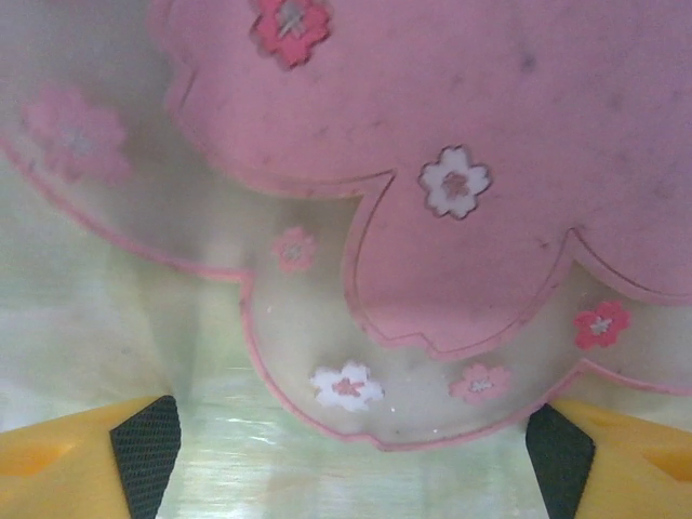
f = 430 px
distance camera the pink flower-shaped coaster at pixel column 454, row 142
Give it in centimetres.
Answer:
~6.1 centimetres
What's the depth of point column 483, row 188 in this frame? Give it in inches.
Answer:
~2.5 inches
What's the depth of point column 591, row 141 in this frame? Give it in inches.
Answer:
~2.4 inches
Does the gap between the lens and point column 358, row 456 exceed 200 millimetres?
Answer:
nope
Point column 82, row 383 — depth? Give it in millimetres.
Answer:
~91 millimetres
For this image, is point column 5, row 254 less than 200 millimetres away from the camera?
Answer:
yep
